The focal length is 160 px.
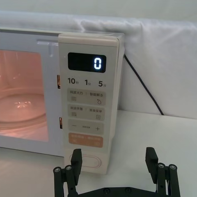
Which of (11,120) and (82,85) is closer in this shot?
(82,85)

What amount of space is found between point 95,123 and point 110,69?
0.298ft

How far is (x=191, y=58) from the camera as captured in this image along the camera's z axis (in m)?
0.46

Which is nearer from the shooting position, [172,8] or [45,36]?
[45,36]

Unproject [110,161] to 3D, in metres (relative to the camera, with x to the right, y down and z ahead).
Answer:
(0.027, 0.140, 0.357)

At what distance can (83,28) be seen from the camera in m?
0.49

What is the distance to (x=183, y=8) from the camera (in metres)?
0.52

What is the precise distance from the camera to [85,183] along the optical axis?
0.30 metres

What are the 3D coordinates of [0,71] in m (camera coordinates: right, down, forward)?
(-0.333, -0.092, 0.563)

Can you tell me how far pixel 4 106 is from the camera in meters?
0.45

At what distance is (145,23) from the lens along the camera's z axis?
455 millimetres

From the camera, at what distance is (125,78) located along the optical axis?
0.54 m

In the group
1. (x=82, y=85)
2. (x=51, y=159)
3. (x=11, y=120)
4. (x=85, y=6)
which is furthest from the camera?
(x=85, y=6)

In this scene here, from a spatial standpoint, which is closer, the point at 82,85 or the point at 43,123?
the point at 82,85

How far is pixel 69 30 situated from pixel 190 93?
429mm

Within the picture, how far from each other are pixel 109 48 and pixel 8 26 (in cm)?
47.1

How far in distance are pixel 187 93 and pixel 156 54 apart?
162mm

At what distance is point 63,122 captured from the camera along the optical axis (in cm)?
27.2

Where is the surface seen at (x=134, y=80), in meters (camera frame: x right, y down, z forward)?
(0.120, -0.061, 0.535)

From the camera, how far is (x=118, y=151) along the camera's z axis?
1.268 feet

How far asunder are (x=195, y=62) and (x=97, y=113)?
1.248ft

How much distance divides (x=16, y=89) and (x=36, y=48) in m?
0.39

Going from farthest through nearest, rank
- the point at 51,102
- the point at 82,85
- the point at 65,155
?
the point at 65,155 > the point at 51,102 > the point at 82,85
